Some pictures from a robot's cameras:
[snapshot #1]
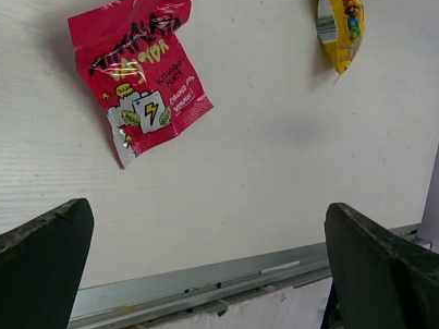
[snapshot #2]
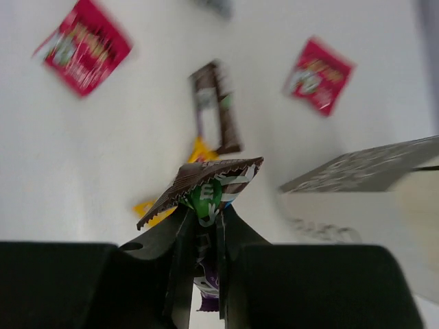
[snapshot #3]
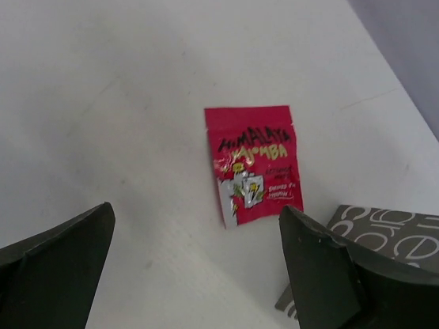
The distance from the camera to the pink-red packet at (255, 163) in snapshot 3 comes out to 278 mm.
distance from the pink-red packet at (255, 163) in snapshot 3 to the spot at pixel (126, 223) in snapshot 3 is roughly 120 mm
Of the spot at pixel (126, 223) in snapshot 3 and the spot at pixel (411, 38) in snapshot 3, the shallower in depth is the spot at pixel (126, 223) in snapshot 3.
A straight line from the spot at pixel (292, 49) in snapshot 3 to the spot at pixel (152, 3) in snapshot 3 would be 143 mm long.
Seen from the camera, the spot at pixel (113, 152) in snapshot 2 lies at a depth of 353 mm.
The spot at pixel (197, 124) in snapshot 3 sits 270 mm from the camera.
